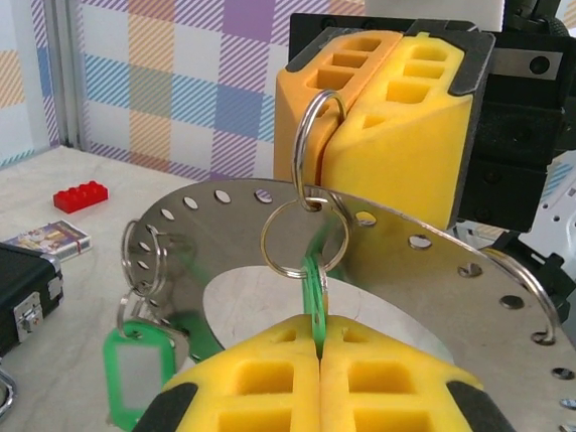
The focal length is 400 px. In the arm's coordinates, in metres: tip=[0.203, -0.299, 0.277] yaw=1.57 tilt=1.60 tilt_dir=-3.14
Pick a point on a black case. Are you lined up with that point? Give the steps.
Black case: pixel (30, 273)
Where the gripper would land if lowered vertically: (319, 341)
Offset right in the image ~ -0.234 m
Offset up in the image ~ 0.226 m
Image right, in the arm's axes = (cos(yaw), sin(yaw)) = (cos(1.57), sin(1.57)) = (0.001, 1.000)
Image up, in the arm's axes = (-sin(yaw), cos(yaw)) = (-1.000, 0.001)
Move = offset right * image right + offset up * image up = -0.234 * (0.001, 1.000) + 0.226 * (-1.000, 0.001) = (-0.226, -0.234) m
Target = tip + move = (0.203, -0.299) + (-0.226, -0.234) = (-0.023, -0.533) m
Distance to move = sqrt((-0.226)**2 + (-0.234)**2) = 0.325 m
Lined up (within 0.02 m)? 0.325 >= 0.02, so no
